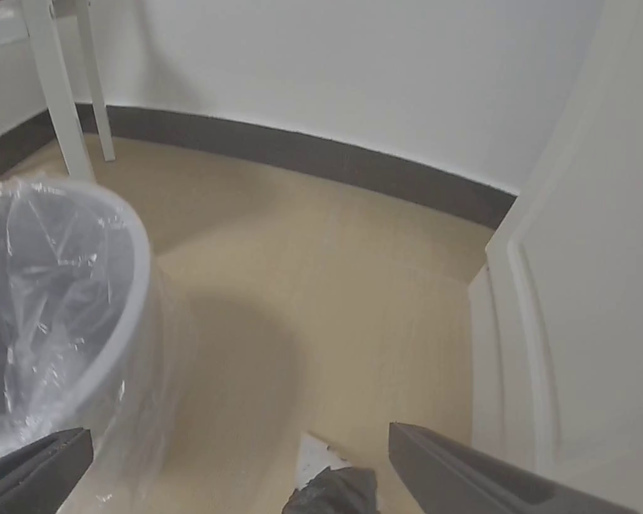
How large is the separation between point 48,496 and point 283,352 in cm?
36.7

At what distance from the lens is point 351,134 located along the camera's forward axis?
2.100 ft

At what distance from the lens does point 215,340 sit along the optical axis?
398mm

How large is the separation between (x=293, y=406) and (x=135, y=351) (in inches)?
10.36

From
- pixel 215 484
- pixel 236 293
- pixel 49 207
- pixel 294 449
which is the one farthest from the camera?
pixel 236 293

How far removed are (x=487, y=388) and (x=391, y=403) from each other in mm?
124

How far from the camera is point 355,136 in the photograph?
64.2cm

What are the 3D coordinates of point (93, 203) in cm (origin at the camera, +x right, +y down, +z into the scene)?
(-16.8, -4.3, 20.2)

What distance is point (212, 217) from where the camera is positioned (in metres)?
0.559

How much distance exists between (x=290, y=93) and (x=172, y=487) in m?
0.666

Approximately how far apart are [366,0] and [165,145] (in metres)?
0.550

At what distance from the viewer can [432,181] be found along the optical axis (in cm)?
66.6

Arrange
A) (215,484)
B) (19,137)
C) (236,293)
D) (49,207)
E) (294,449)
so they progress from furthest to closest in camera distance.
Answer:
(19,137), (236,293), (294,449), (215,484), (49,207)

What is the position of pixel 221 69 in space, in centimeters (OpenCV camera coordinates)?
(-18.7, -38.8, 58.7)

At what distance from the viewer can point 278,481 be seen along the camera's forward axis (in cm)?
29.9

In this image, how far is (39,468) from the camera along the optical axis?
0.046 m

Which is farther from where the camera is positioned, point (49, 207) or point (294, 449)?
point (294, 449)

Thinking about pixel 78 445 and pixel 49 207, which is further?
pixel 49 207

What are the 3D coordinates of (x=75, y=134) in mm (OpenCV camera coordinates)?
(-261, -141, 275)

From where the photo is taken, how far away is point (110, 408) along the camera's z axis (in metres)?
0.128

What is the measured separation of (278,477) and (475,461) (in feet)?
1.007

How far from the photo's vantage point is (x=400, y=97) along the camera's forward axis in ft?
1.881

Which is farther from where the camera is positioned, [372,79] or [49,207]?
[372,79]
